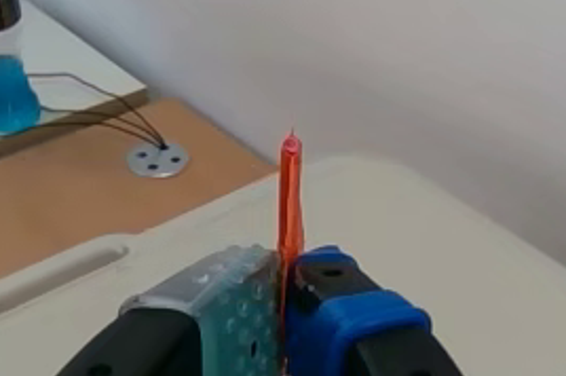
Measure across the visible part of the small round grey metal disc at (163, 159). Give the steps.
Real size ≈ 7.5 cm
Opposite edges: (127, 159), (189, 159)
Size in pixels = 189 - 127 = 62 px
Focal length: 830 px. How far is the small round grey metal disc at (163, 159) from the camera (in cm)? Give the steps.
Distance = focal length * real size / size in pixels = 830 * 7.5 / 62 = 100.4 cm
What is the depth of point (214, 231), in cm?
57.7
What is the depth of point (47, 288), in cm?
53.6
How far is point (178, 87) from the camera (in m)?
1.121
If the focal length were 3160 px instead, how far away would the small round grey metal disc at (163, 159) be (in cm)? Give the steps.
Distance = focal length * real size / size in pixels = 3160 * 7.5 / 62 = 382.3 cm
